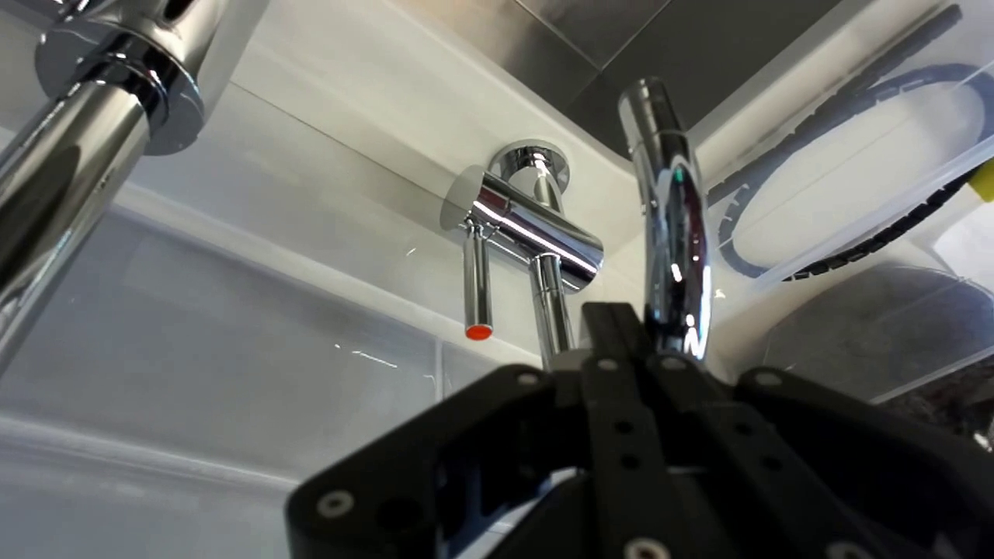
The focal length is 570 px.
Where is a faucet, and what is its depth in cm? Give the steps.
Position in the image: (678, 265)
Edge pixels: (644, 222), (704, 215)
Size in the image = √((704 − 644)² + (222 − 215)²) = 60 px
Physical size ≈ 1.5 cm
Depth = focal length × physical size / size in the image = 570 × 1.5 / 60 = 14.2 cm
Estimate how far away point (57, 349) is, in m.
0.198
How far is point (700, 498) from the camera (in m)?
0.089
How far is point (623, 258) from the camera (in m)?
0.441
